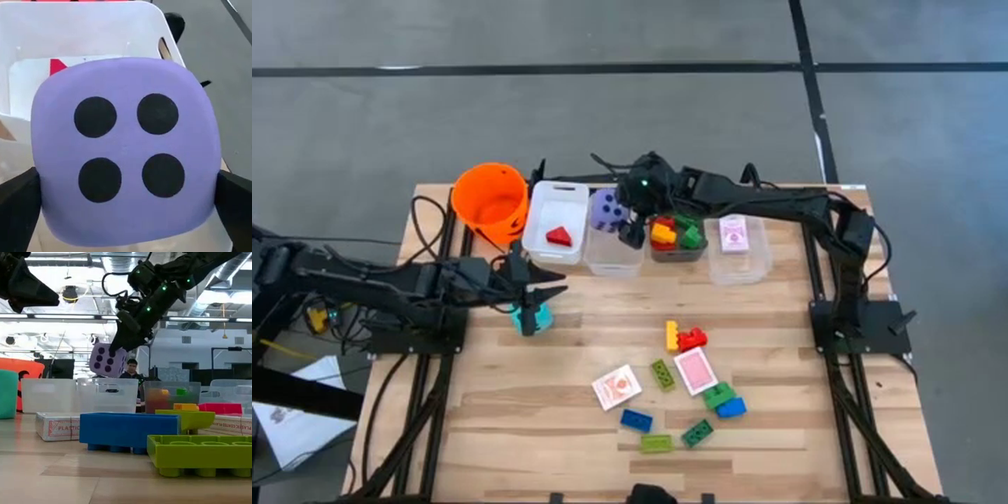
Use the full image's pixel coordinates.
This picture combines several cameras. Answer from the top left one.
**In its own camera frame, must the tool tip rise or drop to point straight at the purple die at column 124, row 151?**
Up.

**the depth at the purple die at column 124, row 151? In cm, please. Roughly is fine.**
Roughly 10 cm.

